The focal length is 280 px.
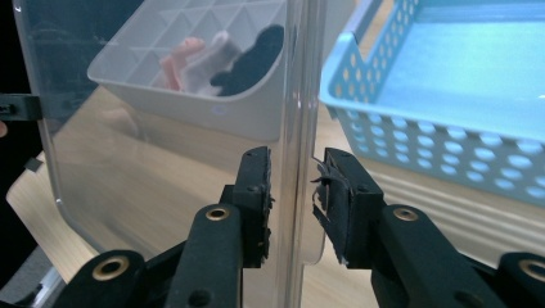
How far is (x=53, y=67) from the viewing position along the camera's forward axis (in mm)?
252

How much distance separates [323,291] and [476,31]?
10.59 inches

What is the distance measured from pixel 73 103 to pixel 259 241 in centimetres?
26.4

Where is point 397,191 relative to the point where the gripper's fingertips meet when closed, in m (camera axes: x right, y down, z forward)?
(0.088, 0.023, 0.102)

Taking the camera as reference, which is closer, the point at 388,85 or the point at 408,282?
the point at 408,282

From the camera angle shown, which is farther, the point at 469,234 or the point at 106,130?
the point at 106,130

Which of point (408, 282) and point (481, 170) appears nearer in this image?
point (408, 282)

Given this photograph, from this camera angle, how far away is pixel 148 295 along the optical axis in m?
0.061

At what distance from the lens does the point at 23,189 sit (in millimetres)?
445

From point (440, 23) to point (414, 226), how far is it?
0.962ft

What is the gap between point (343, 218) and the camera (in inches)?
3.14

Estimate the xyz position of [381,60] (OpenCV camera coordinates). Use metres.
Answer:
(0.097, -0.083, 0.248)

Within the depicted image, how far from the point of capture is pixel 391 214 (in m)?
0.071

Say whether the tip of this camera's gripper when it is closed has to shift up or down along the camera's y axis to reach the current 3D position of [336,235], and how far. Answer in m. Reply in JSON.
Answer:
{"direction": "down", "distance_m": 0.018}

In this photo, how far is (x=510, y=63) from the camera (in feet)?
0.749

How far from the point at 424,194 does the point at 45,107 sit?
34.4 cm

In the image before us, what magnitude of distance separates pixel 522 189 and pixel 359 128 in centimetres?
10.1

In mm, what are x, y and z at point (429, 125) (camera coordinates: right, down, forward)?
(85, -15, 150)

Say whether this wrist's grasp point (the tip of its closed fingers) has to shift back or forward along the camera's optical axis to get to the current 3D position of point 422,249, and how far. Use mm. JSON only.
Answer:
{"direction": "back", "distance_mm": 55}

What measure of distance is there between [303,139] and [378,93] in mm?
190

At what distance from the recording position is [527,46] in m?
0.230

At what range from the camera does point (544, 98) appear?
0.674 ft

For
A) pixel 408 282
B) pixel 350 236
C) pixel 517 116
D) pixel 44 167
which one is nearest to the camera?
pixel 408 282

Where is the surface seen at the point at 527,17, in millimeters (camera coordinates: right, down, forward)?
(223, -119, 243)

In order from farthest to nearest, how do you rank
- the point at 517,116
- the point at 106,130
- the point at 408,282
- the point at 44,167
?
the point at 44,167 > the point at 106,130 > the point at 517,116 > the point at 408,282

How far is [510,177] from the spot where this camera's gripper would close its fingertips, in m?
0.137

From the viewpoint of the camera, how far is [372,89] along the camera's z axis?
24.6 cm
